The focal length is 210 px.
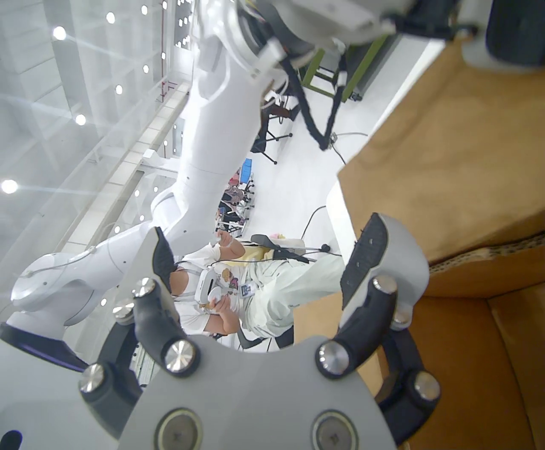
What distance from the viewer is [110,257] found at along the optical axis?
0.381m

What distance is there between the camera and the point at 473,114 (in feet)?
0.343

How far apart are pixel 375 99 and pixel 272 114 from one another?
175.7 centimetres

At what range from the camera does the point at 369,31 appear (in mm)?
102

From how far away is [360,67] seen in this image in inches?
48.71

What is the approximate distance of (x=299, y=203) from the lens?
6.953ft

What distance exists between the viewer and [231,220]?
402.3 cm

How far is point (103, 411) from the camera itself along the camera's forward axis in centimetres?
5.2

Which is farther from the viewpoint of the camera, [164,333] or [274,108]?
[274,108]

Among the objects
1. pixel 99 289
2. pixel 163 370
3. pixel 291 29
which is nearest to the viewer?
pixel 163 370

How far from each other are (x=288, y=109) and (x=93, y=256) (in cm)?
293.6

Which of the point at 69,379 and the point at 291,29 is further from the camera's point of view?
the point at 69,379

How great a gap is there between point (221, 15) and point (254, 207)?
376.8cm

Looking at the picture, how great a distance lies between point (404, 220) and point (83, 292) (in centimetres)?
52.8

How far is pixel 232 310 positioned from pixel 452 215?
40.24 inches

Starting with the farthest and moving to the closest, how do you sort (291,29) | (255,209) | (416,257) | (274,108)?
(255,209)
(274,108)
(291,29)
(416,257)

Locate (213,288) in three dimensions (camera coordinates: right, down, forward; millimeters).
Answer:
(-250, 349, 984)

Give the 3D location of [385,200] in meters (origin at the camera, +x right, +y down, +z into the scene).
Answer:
(0.100, -0.014, 0.165)

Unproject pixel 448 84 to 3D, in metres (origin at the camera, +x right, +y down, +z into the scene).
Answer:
(0.120, -0.086, 0.119)

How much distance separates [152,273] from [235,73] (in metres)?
0.185

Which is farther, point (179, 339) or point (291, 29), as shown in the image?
point (291, 29)

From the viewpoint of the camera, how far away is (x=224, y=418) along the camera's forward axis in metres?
0.048

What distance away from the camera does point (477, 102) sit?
0.102 meters
